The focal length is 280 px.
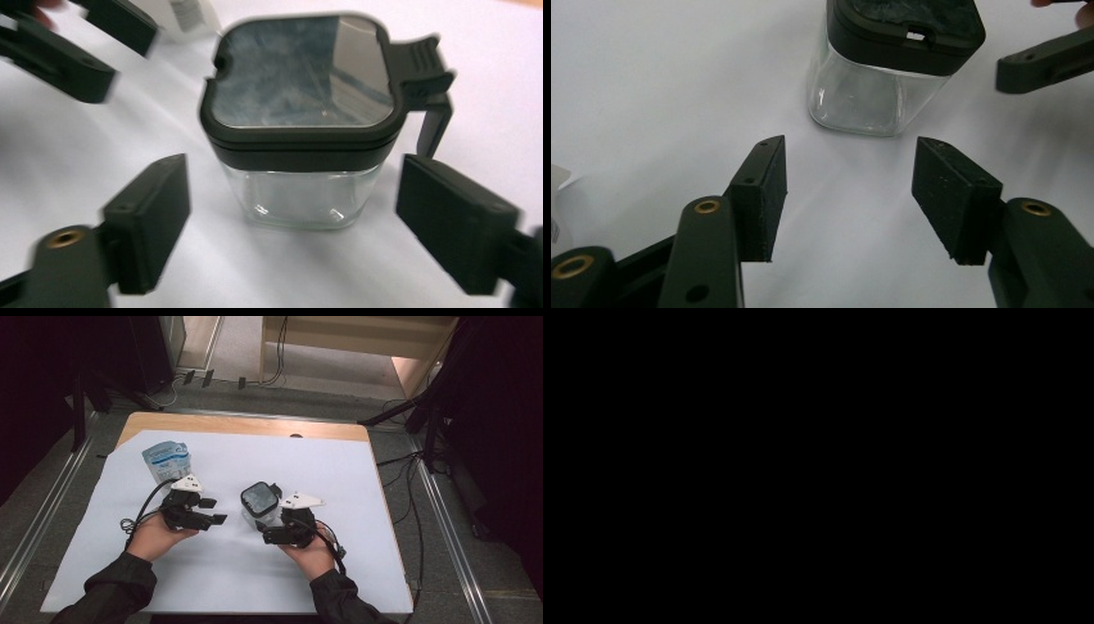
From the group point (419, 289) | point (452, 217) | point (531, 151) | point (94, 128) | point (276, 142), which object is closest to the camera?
point (452, 217)

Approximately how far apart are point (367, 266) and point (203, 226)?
9.4 cm

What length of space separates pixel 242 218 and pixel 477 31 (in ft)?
0.848

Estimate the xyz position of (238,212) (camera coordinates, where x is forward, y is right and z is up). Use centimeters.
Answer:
(16.7, -2.0, -3.5)

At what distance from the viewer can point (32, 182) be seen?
193mm

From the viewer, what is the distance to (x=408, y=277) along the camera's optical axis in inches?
5.50

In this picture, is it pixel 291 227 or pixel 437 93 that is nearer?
pixel 437 93

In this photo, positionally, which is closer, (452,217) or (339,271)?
(452,217)

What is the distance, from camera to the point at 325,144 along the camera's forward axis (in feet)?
0.299

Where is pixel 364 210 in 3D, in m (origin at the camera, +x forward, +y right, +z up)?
(0.161, 0.054, -0.033)

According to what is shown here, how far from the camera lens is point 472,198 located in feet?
0.223

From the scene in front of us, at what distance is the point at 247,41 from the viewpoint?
123 mm

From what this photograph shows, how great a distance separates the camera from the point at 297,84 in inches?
4.25

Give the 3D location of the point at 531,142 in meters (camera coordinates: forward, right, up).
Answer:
(0.177, 0.165, 0.007)

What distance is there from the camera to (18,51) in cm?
13.2

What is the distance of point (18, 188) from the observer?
0.627 ft

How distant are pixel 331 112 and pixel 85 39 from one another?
310 mm

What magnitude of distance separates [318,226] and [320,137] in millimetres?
82

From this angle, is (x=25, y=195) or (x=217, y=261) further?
(x=25, y=195)

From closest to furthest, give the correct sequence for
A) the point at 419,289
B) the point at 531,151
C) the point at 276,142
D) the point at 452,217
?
1. the point at 452,217
2. the point at 276,142
3. the point at 419,289
4. the point at 531,151

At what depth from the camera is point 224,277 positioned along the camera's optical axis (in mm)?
147

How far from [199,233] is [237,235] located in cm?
2.2

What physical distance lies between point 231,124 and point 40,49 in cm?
10.9
